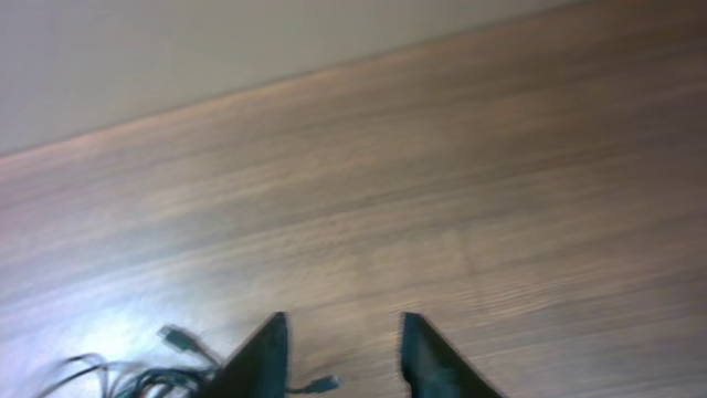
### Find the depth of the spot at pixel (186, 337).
Approximately 367mm

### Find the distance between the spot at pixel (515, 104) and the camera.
Approximately 451mm

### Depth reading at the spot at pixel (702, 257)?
Approximately 339mm

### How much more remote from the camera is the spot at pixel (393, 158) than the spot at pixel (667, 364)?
Approximately 133mm

